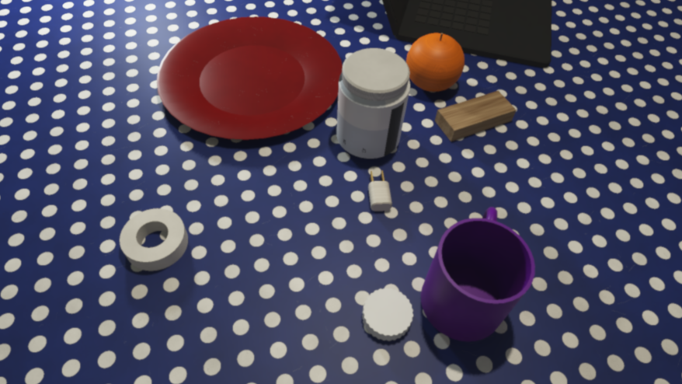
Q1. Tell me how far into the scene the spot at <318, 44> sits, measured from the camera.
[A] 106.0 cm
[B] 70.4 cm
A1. [B] 70.4 cm

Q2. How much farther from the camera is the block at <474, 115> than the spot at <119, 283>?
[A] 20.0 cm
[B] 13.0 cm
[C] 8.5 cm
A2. [B] 13.0 cm

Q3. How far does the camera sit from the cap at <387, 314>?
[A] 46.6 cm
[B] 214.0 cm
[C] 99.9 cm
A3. [A] 46.6 cm

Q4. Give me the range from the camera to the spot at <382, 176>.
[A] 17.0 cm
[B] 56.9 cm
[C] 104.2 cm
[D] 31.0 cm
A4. [B] 56.9 cm

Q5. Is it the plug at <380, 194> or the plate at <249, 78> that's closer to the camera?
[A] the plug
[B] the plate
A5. [A] the plug

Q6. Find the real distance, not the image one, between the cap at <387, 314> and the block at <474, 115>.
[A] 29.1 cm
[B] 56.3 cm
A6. [A] 29.1 cm

